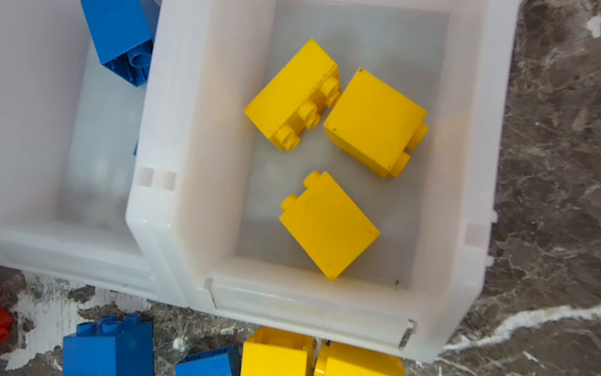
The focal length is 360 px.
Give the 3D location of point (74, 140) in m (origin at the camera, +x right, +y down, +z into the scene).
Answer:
(-0.143, -0.028, 0.234)

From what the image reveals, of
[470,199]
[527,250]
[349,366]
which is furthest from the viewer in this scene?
[527,250]

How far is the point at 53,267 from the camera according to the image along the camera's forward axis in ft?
0.628

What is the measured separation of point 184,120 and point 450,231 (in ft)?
0.349

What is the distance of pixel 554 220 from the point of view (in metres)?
0.185

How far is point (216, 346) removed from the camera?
0.210 metres

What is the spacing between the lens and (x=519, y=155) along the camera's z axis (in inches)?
7.52

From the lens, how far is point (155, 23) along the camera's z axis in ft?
0.685

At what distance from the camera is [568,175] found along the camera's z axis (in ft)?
0.610

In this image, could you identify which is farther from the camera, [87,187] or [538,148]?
[87,187]

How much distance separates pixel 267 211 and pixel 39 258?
0.120 m

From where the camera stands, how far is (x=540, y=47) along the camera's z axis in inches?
7.64

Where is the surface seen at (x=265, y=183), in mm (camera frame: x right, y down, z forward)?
(-20, -2, 210)

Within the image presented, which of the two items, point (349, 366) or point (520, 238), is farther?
point (520, 238)

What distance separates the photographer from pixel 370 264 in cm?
19.7

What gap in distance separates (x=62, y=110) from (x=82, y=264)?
0.096 m

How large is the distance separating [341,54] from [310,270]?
116 millimetres

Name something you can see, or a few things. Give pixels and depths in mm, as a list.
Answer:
- containers [317, 302]: 159 mm
